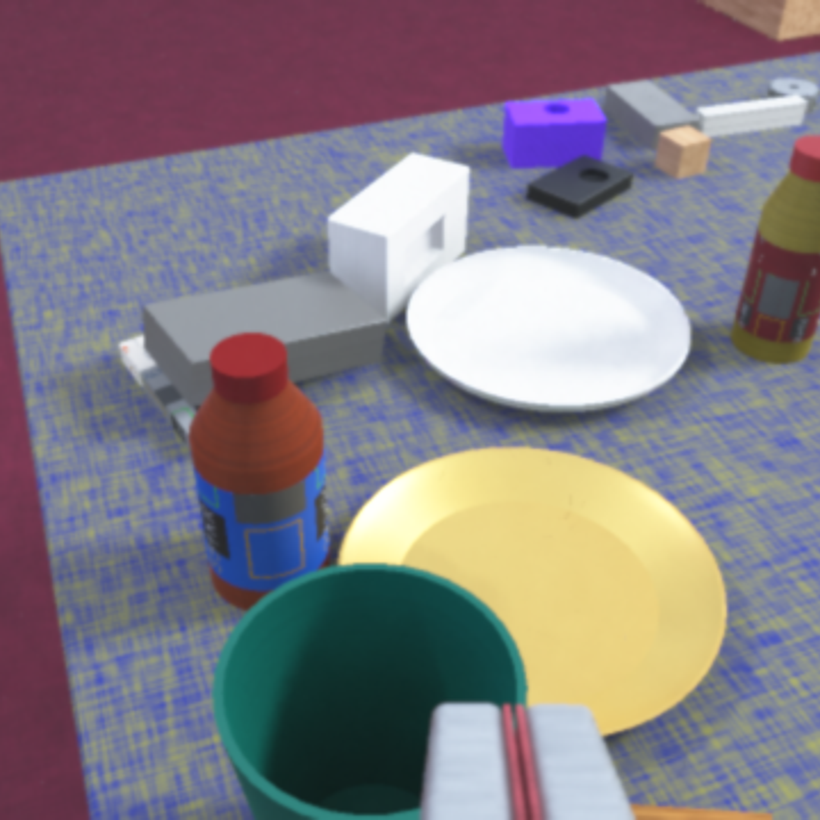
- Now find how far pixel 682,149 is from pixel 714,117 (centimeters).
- 8.7 centimetres
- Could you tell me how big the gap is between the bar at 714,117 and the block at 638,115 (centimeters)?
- 1.0 centimetres
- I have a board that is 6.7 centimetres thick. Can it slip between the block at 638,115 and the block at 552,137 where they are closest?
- no
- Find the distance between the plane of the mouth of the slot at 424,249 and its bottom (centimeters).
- 0.9 centimetres
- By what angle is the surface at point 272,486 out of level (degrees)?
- 90 deg
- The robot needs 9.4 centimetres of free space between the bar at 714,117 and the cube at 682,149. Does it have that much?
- no
